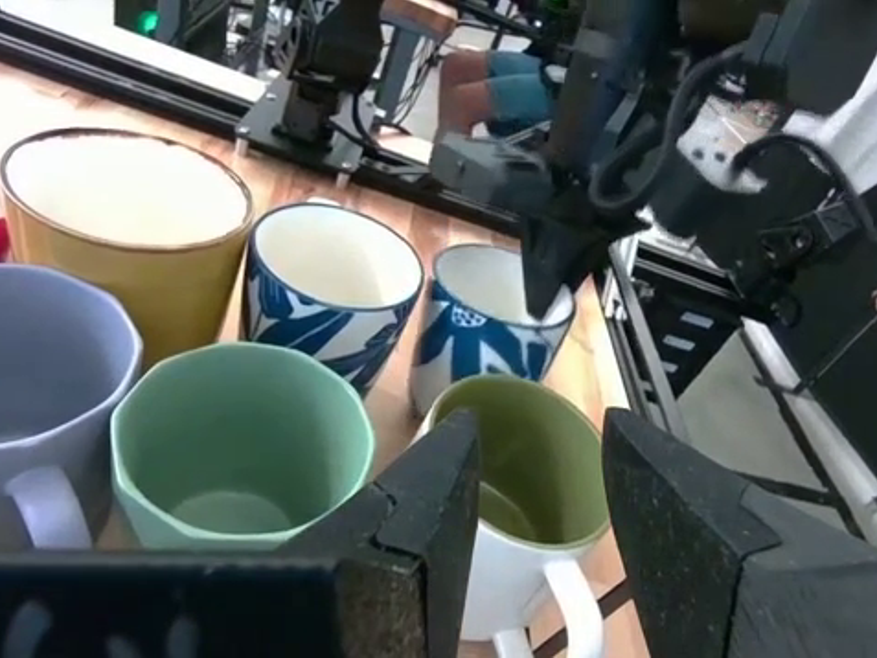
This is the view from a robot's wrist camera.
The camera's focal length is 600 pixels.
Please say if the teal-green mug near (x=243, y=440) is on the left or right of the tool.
left
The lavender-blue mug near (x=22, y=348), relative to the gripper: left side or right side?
left
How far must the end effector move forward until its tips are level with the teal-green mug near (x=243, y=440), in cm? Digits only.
14.0
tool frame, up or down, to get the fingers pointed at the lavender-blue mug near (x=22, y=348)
down
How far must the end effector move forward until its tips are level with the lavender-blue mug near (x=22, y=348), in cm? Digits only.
12.6
